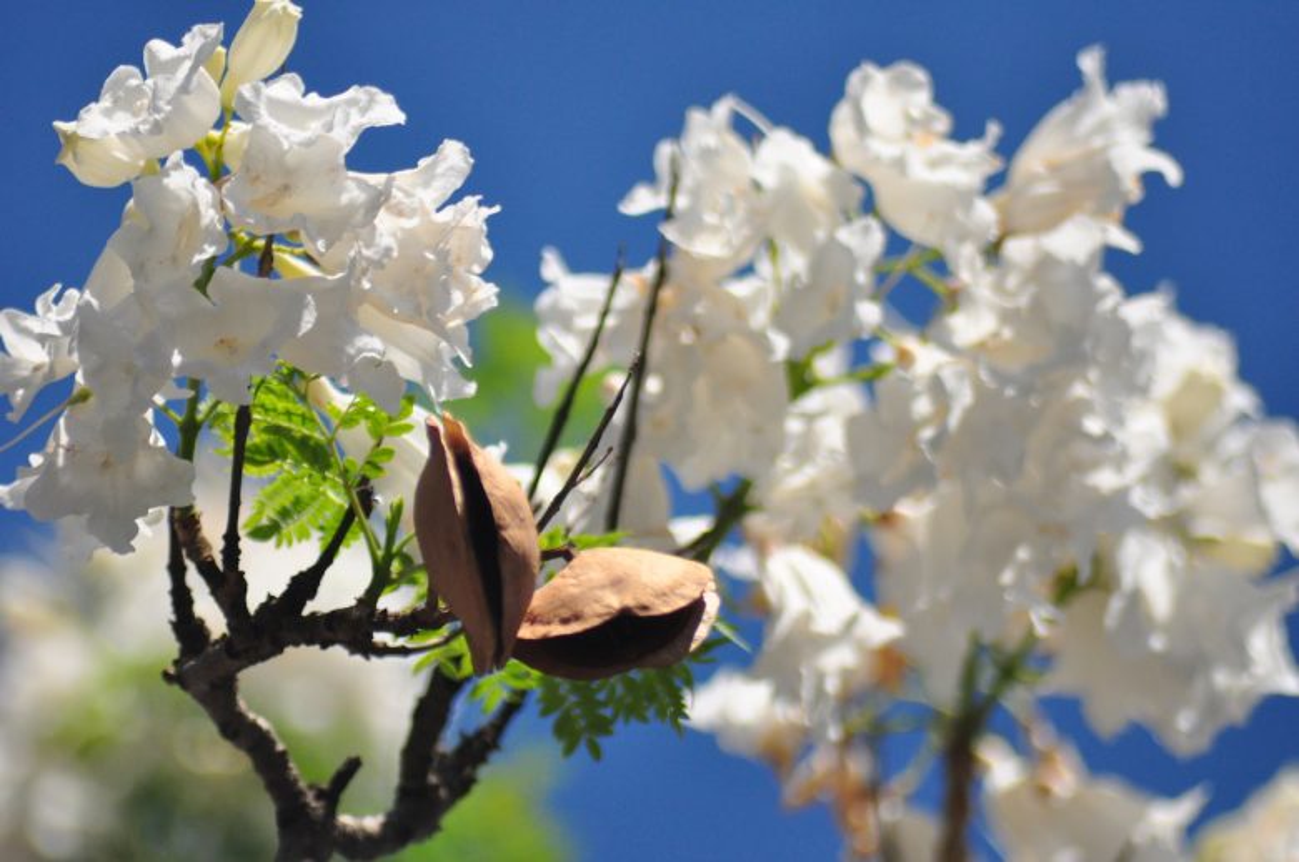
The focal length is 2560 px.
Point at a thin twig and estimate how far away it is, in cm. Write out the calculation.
Location: (635, 393)
Opposite edges: (608, 530), (665, 240)
Apparent span = sqrt((665 - 608)^2 + (530 - 240)^2) = 296 px
Actual span ≈ 7.2 cm
Depth = focal length * actual span / apparent span = 2560 * 7.2 / 296 = 62.3 cm
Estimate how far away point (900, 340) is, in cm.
76.8
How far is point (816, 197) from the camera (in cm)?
73.6
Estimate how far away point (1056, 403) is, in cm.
73.8
